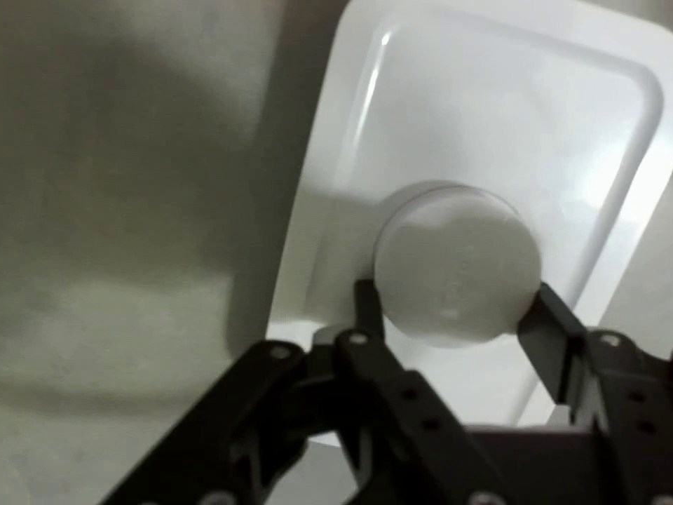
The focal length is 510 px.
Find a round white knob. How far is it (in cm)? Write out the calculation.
Pixel: (460, 259)
Edges: (435, 189), (479, 343)
Size in pixels = sqrt((479 - 435)**2 + (343 - 189)**2) = 160 px
True size ~ 5.3 cm
Depth = focal length * true size / size in pixels = 510 * 5.3 / 160 = 16.9 cm
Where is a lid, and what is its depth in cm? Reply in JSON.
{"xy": [508, 120], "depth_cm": 16.3}
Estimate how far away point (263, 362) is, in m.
0.112
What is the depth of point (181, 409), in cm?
21.6
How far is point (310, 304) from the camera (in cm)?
18.4
